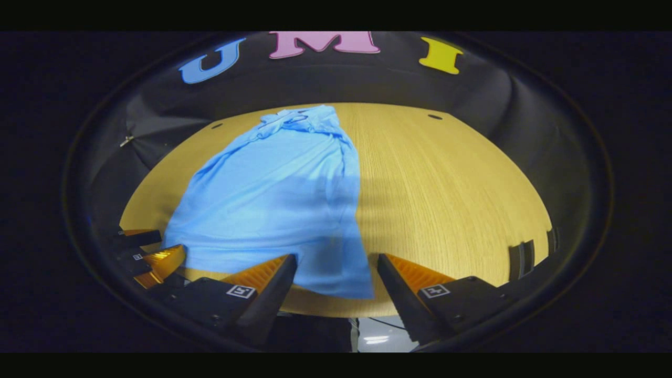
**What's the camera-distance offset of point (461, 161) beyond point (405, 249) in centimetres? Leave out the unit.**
9.7

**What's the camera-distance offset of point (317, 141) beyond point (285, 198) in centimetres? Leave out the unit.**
8.9

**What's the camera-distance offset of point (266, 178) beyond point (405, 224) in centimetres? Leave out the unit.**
5.3

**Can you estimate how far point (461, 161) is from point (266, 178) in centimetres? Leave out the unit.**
40.2

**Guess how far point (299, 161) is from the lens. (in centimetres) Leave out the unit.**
25.7

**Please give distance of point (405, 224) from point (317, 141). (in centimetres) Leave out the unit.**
23.9

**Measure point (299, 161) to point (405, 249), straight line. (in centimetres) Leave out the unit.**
22.0

